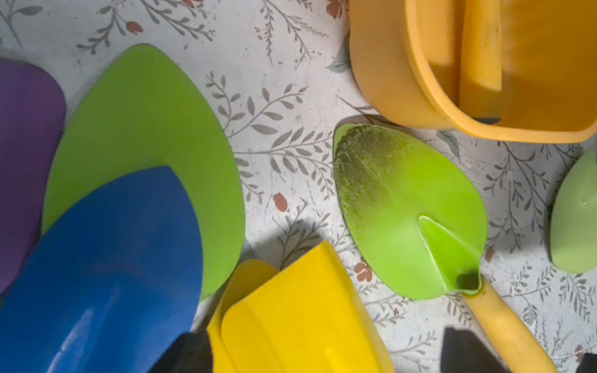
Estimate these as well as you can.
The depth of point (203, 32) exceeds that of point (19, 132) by 3.3 cm.
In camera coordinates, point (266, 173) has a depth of 19.4 cm.
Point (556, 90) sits 23.4 cm from the camera.
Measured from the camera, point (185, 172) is 15.9 cm away.
